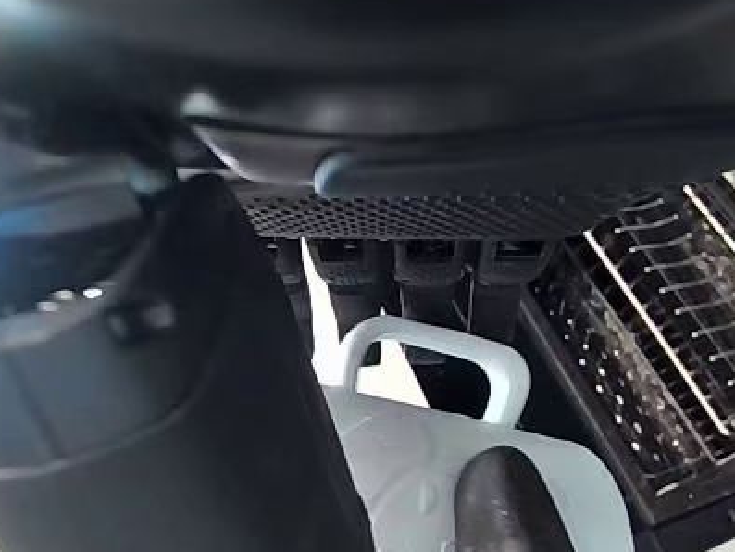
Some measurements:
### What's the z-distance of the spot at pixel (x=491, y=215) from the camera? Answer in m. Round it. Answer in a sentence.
In this image, the depth of the spot at pixel (x=491, y=215) is roughly 0.09 m.

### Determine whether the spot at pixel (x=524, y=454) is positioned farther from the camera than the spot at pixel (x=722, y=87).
Yes

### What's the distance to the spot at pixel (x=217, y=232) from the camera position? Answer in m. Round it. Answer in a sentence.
The camera is separated from the spot at pixel (x=217, y=232) by 0.05 m.

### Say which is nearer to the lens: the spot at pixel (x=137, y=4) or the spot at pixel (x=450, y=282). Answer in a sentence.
The nearer to the camera, of the spot at pixel (x=137, y=4) and the spot at pixel (x=450, y=282), is the spot at pixel (x=137, y=4).

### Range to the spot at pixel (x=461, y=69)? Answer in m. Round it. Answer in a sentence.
The distance between the lens and the spot at pixel (x=461, y=69) is 0.05 m.

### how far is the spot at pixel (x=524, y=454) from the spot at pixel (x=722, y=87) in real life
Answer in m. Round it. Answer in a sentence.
The spot at pixel (x=722, y=87) and the spot at pixel (x=524, y=454) sit about 0.07 m from each other.

